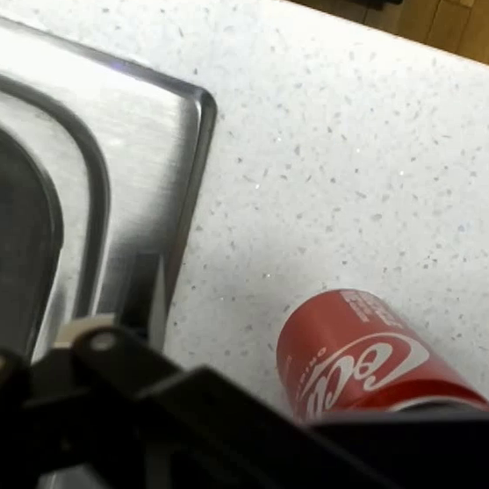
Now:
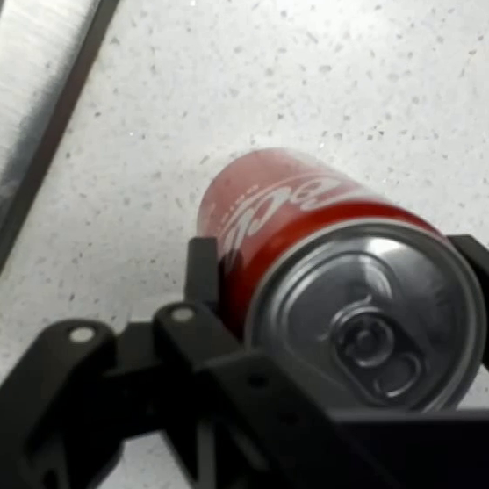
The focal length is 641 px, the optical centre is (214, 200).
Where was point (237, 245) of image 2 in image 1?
[323, 417]
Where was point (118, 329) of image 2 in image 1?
hidden
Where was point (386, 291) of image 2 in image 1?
hidden
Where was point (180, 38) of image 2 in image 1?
[250, 216]
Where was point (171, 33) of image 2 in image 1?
[243, 214]
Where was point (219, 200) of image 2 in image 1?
[303, 358]
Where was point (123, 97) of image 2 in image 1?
[212, 270]
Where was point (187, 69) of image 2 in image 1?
[260, 239]
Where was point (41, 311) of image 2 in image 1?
hidden
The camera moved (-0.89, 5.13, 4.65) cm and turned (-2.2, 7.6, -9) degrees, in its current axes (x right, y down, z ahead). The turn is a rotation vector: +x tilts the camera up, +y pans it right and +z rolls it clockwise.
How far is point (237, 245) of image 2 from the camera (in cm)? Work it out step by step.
In image 1: (323, 417)
Lens distortion: small
Without the rotation = (323, 417) rotated by (2.2, -7.6, 9) degrees = (204, 395)
Disparity in y = 395 - 245 = 150 px
Pixels from centre = 395 - 200 = 195 px
Depth = (focal length * move down - pixels from centre * move ahead) / disparity = (641 * 5.13 - 195 * 4.65) / 150 = (3288.33 - 906.75) / 150 = 2381.58 / 150 = 15.9 cm
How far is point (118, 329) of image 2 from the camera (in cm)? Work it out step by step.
In image 1: hidden, so can't triangulate
Estimated depth ≈ 23.6 cm
